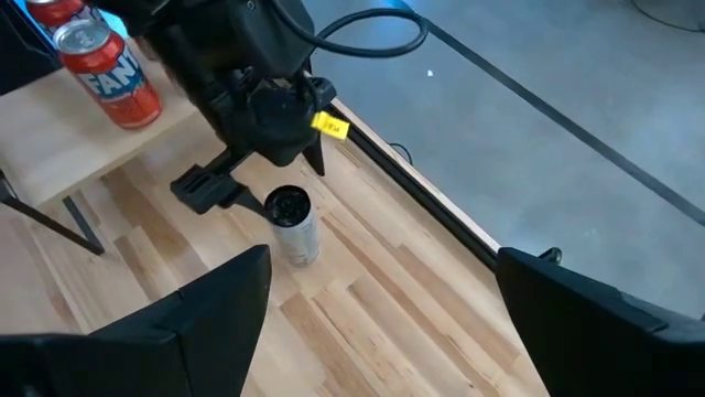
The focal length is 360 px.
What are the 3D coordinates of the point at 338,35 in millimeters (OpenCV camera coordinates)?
(-120, -937, 2050)

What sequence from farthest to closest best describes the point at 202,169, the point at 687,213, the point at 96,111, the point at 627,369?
the point at 687,213 > the point at 96,111 > the point at 202,169 > the point at 627,369

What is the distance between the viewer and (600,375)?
7.0 centimetres

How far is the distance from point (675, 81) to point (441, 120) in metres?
1.384

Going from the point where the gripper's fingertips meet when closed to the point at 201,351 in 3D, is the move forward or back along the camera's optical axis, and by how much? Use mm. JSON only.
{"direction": "back", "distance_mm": 44}

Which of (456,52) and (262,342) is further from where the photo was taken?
(456,52)

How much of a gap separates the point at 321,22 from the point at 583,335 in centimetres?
230.9

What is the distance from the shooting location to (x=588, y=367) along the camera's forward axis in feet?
0.237

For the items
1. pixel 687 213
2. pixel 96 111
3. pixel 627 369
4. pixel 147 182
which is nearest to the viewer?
pixel 627 369

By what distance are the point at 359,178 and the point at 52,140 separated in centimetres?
42.9

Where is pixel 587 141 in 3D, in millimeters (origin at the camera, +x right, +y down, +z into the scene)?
(1127, -282, 1752)

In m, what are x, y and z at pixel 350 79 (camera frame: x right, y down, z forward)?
(-0.046, -0.629, 1.891)

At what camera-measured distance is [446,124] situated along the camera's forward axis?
1772 millimetres

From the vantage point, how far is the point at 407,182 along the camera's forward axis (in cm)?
60.5

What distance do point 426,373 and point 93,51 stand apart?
549 millimetres

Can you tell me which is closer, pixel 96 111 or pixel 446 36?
pixel 96 111

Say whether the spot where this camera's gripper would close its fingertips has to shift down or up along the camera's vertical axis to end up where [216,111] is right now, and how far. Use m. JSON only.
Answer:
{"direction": "up", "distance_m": 0.090}

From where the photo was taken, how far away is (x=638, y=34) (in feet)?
6.997

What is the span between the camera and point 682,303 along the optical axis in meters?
1.394

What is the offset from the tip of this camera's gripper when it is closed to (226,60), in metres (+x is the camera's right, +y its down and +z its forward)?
(-0.104, -0.115, 0.139)

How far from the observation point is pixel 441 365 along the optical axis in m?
0.486

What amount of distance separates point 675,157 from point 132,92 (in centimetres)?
223.5

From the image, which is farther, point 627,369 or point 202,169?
point 202,169

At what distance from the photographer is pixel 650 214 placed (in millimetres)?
1574

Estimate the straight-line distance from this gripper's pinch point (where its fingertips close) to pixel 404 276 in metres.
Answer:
0.446

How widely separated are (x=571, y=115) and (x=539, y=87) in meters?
0.223

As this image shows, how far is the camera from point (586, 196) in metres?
1.605
